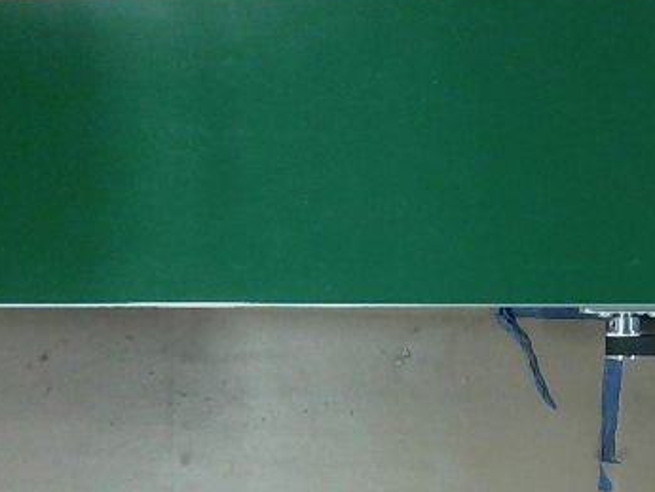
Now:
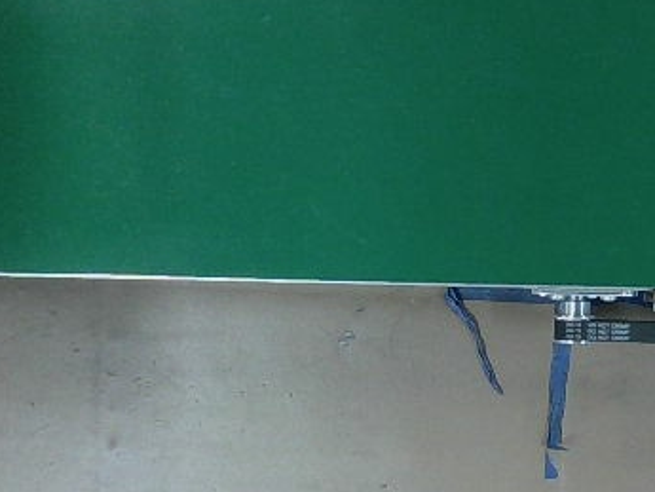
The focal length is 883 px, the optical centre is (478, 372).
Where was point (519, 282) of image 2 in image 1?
[566, 301]
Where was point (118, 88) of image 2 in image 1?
[184, 127]
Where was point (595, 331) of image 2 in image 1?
[644, 346]
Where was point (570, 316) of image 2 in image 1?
[619, 332]
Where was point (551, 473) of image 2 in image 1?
[606, 487]
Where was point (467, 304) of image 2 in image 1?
[520, 322]
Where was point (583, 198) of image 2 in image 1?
[628, 217]
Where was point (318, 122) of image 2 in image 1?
[369, 153]
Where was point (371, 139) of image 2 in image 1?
[420, 167]
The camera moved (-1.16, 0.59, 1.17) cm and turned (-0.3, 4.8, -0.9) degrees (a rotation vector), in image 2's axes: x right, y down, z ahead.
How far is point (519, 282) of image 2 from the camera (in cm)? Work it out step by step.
Same point in image 1: (566, 301)
Lens distortion: small
Corrected for the turn = (566, 301) rotated by (0.3, -4.8, 0.9) degrees = (493, 298)
Disparity in x = 493 - 519 = -26 px
Pixels from centre = 493 - 478 = 15 px
Depth = (focal length * move right - pixels from centre * move ahead) / disparity = (883 * (-1.16) - 15 * 1.17) / (-26) = (-1024.28 - 17.55) / (-26) = -1041.83 / (-26) = 40.1 cm
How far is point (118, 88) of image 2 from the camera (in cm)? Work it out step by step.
Same point in image 1: (184, 127)
Lens distortion: small
Corrected for the turn = (184, 127) rotated by (0.3, -4.8, 0.9) degrees = (103, 109)
Disparity in y = 109 - 88 = 21 px
Pixels from centre = 109 - 372 = -263 px
Depth = (focal length * move down - pixels from centre * move ahead) / disparity = (883 * 0.59 - (-263) * 1.17) / 21 = (520.97 - (-307.71)) / 21 = 828.68 / 21 = 39.5 cm
